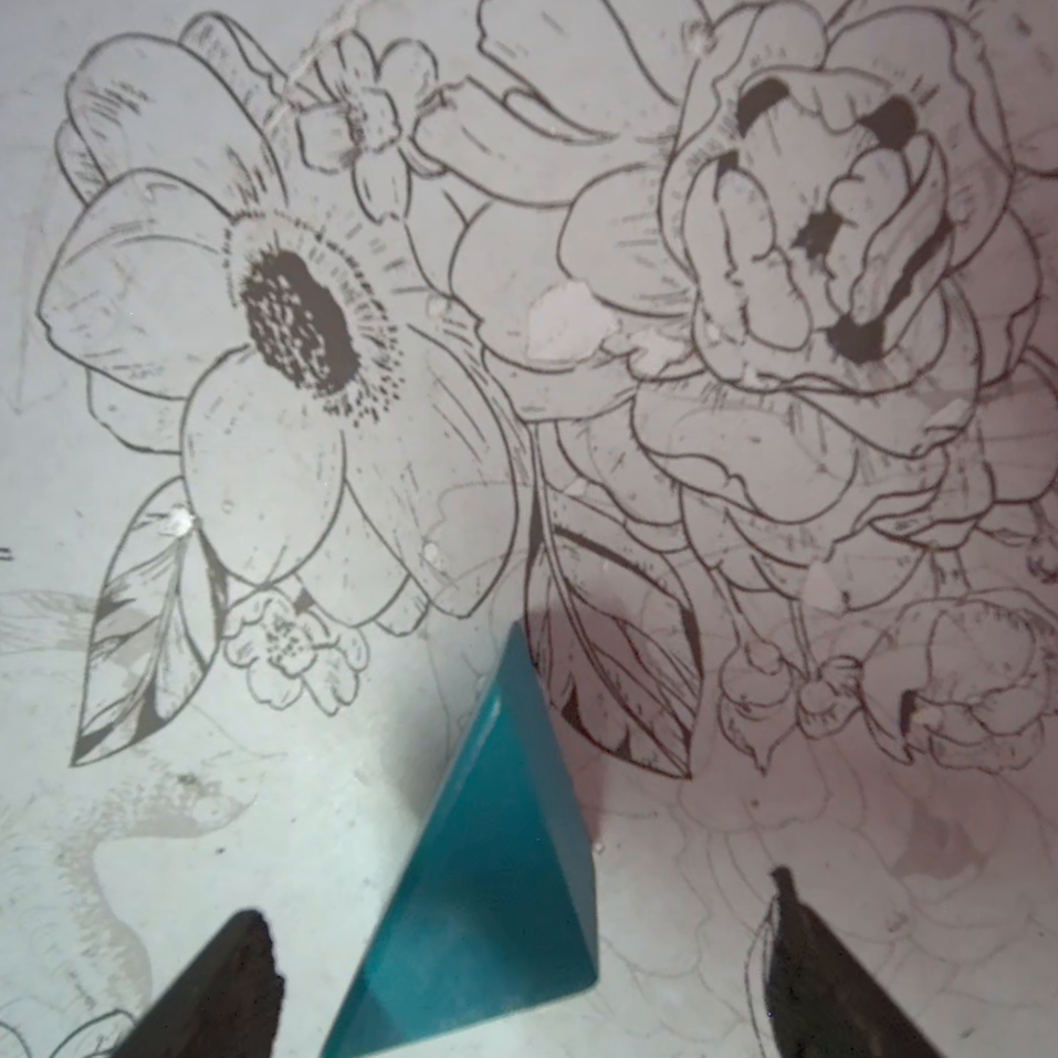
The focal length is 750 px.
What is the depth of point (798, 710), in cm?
12.0
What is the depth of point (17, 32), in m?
0.117
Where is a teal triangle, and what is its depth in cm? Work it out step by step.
Location: (488, 891)
Opposite edges: (417, 842), (597, 924)
Size in the image = sqrt((597 - 417)^2 + (924 - 842)^2) = 198 px
True size ≈ 2.6 cm
Distance = focal length * true size / size in the image = 750 * 2.6 / 198 = 9.8 cm
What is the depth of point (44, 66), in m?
0.118
